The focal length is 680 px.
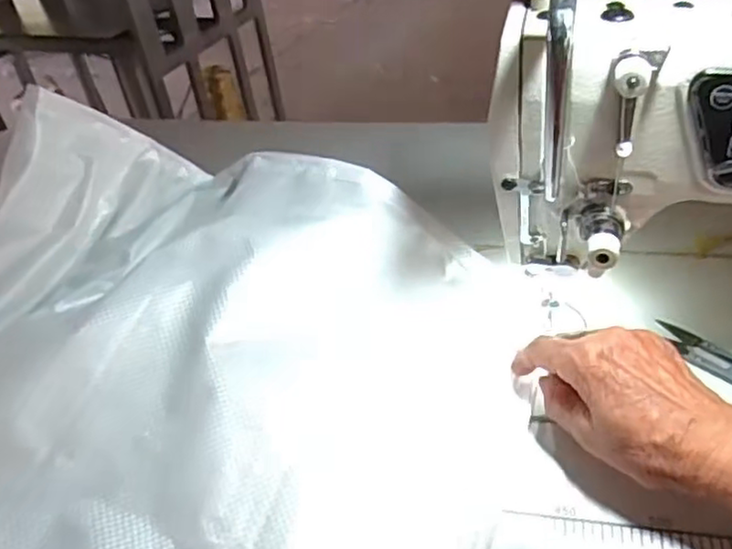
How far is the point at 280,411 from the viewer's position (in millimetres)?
351

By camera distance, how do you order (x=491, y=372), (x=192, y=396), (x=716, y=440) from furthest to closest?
1. (x=491, y=372)
2. (x=192, y=396)
3. (x=716, y=440)

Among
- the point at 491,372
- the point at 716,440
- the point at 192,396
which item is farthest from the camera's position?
the point at 491,372

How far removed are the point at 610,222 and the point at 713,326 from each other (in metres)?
0.16

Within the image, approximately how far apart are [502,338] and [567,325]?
0.203 ft

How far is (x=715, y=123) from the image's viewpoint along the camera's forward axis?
0.31 m

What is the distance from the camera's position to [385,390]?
391mm

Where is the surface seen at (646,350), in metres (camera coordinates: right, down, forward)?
(0.153, 0.041, 0.359)

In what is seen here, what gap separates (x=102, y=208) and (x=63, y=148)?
4.4 centimetres

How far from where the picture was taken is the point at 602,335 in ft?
1.19

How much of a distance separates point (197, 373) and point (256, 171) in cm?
16.2

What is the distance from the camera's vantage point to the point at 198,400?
35.1cm

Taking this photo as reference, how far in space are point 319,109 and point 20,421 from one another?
2.44m

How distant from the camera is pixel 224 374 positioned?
354 millimetres

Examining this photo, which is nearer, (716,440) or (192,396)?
(716,440)

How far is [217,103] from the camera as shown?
223.8cm

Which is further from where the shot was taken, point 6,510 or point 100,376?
point 100,376

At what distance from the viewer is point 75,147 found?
461 mm

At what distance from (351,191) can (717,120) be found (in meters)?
0.22

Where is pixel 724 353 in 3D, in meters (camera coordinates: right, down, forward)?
(0.238, 0.052, 0.432)

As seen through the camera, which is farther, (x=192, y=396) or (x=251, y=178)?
(x=251, y=178)

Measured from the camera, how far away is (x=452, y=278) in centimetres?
45.5

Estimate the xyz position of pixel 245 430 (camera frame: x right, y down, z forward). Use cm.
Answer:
(-5.8, 7.6, 33.8)
